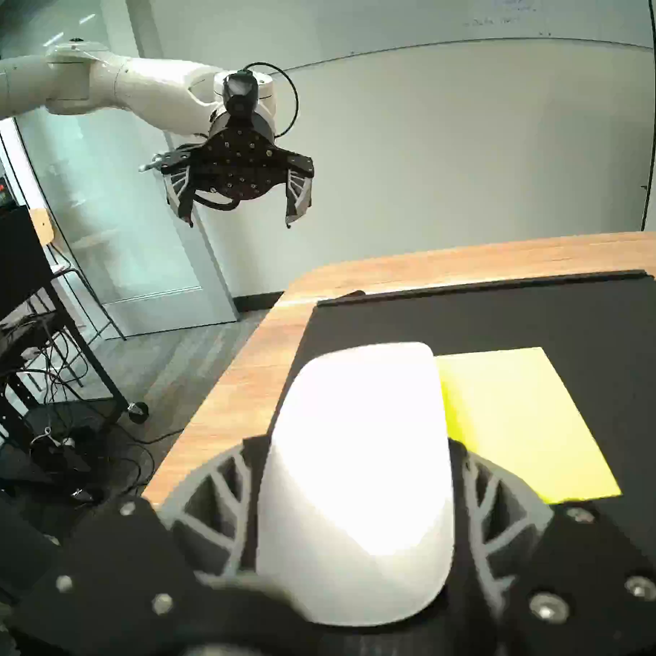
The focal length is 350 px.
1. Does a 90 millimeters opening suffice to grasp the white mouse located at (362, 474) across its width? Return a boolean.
true
